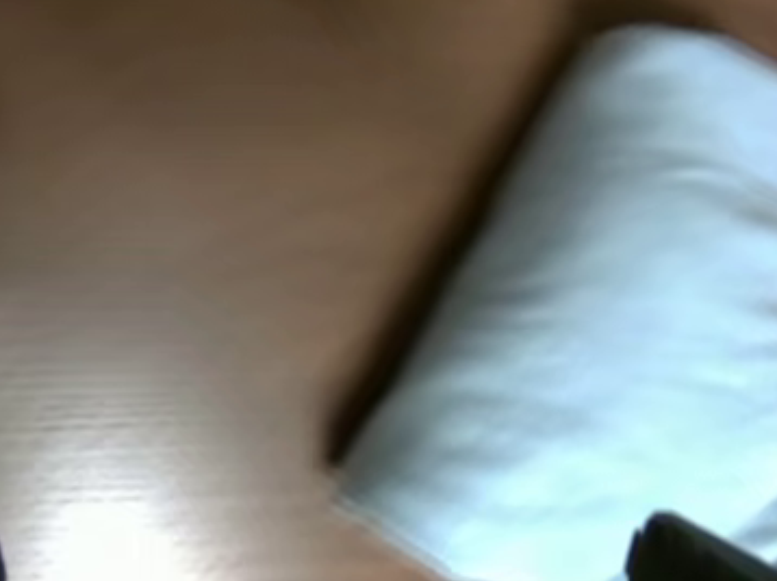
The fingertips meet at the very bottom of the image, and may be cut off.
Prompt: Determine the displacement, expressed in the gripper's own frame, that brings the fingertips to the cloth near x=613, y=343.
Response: Right 90 millimetres, then down 32 millimetres, then forward 115 millimetres.

